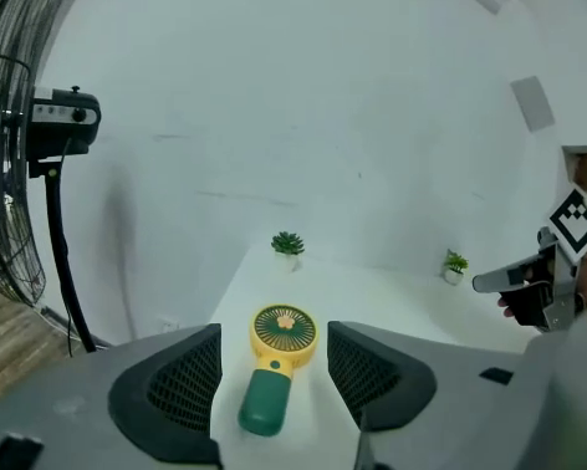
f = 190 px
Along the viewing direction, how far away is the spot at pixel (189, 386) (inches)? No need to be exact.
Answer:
2
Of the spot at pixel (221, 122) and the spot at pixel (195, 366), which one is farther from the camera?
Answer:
spot at pixel (221, 122)
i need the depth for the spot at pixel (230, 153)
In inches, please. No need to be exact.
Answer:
18
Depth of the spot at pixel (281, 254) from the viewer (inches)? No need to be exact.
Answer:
16
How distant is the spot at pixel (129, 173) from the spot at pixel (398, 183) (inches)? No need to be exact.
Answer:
32
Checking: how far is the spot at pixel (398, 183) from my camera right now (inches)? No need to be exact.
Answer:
20
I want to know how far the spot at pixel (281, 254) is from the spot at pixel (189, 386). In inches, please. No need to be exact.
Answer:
13
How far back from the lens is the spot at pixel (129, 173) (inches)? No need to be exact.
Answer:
18
